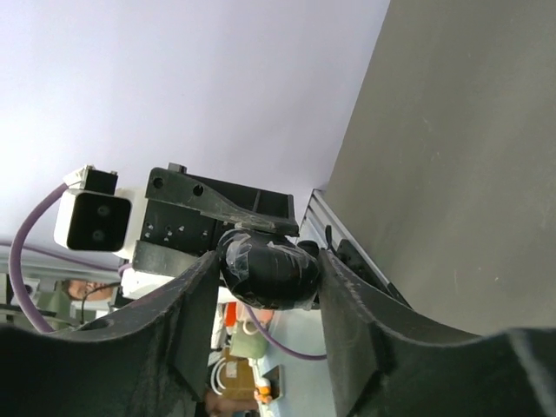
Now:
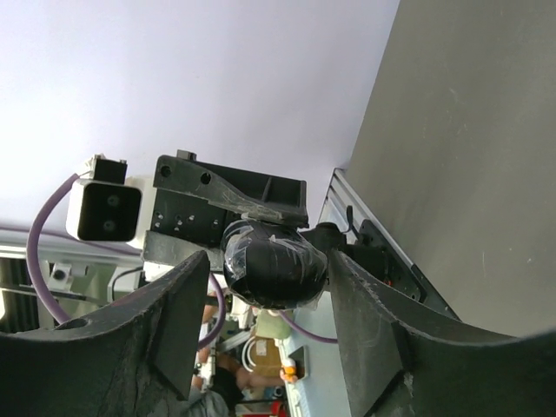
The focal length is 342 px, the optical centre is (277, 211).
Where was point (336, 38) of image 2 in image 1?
[318, 66]
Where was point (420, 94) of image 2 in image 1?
[396, 122]
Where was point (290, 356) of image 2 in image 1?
[264, 376]
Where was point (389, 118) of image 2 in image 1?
[367, 143]
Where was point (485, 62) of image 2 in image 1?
[455, 98]
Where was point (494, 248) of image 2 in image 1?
[465, 268]
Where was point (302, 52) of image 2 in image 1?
[286, 77]
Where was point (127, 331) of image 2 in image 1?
on the gripper
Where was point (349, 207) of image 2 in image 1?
[328, 226]
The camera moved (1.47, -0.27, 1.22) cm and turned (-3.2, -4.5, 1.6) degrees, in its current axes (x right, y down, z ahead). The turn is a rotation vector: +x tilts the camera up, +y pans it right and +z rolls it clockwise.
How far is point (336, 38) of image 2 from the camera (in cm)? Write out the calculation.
Same point in image 1: (318, 66)
Lens distortion: small
Corrected for the turn = (318, 66) rotated by (3.2, 4.5, -1.6) degrees = (342, 39)
Disparity in x = 342 - 336 = 6 px, too small to triangulate
Depth ≈ 64.0 cm
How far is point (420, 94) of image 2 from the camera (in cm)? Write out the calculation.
Same point in image 1: (396, 122)
Lens distortion: small
Corrected for the turn = (396, 122) rotated by (3.2, 4.5, -1.6) degrees = (426, 94)
Disparity in x = 426 - 420 = 6 px, too small to triangulate
Depth ≈ 49.6 cm
